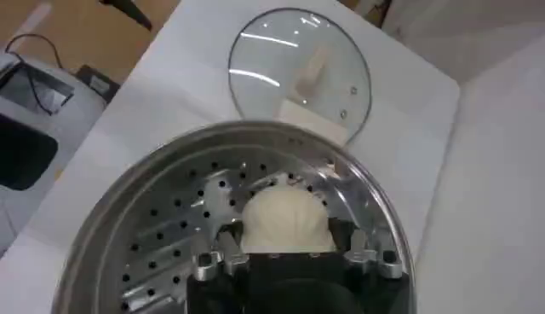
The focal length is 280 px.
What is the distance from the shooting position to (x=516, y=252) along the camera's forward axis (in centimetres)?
36.7

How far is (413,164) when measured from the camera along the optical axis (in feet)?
1.79

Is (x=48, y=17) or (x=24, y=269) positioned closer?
(x=24, y=269)

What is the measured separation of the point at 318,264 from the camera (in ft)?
0.41

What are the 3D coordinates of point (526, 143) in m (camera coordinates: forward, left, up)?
(0.429, -0.394, 0.027)

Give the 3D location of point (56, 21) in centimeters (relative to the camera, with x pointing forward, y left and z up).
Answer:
(109.1, 86.7, 55.3)

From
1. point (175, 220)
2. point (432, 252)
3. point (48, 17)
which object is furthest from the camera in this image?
point (48, 17)

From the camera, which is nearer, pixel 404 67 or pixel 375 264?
pixel 375 264

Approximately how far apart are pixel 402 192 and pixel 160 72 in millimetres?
484

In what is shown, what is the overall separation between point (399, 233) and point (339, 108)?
292mm

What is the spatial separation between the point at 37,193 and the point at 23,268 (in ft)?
1.79

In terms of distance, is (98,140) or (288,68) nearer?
(98,140)

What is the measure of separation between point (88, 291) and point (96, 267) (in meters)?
0.02

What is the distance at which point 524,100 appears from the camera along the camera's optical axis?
0.47 meters

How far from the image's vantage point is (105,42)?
1123mm

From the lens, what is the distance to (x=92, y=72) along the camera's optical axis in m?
1.06

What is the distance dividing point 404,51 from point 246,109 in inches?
14.90

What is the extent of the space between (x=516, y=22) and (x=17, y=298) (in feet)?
3.25

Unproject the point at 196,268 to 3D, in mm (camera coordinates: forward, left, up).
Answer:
(122, 35, -47)

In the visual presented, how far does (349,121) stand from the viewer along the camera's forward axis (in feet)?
1.69

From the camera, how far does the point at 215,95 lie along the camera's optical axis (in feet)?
1.55

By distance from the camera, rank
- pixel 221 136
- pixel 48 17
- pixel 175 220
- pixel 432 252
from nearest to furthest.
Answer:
pixel 221 136 < pixel 175 220 < pixel 432 252 < pixel 48 17

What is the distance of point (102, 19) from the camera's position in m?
1.14
